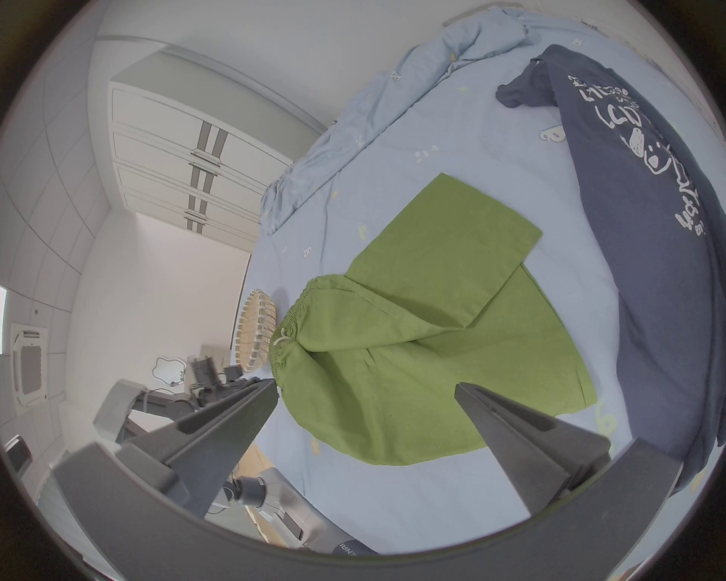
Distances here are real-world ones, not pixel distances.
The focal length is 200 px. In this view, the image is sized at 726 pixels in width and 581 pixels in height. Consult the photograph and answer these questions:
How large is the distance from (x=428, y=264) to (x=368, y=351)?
147mm

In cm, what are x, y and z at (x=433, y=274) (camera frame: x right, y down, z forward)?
(9.0, -2.2, 23.7)

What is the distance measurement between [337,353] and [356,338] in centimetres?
6.5

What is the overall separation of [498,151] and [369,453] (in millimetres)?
465

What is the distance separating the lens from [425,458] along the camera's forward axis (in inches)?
7.00

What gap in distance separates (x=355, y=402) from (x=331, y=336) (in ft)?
0.35

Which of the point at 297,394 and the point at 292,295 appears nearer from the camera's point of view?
the point at 297,394

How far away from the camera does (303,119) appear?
3.906 ft

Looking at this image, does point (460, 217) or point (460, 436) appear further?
point (460, 217)

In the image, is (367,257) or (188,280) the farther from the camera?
(188,280)

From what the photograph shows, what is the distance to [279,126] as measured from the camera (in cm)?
104.4

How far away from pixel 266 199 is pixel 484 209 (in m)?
1.18

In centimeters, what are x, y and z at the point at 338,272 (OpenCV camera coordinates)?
(-4.9, -4.0, 40.8)

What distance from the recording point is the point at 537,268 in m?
0.16

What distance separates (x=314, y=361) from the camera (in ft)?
1.10

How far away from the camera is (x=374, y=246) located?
32.5 centimetres

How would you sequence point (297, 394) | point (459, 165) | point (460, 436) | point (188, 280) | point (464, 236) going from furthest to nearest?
point (188, 280) > point (297, 394) > point (459, 165) > point (464, 236) > point (460, 436)

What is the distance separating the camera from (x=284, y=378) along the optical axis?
330 millimetres

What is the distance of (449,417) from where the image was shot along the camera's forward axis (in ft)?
0.58

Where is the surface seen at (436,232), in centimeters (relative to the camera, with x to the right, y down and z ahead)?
(10.2, -8.0, 25.0)

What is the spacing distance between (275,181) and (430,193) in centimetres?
112.4

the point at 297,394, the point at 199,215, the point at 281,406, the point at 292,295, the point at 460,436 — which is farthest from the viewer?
the point at 199,215

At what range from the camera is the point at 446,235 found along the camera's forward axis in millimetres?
239
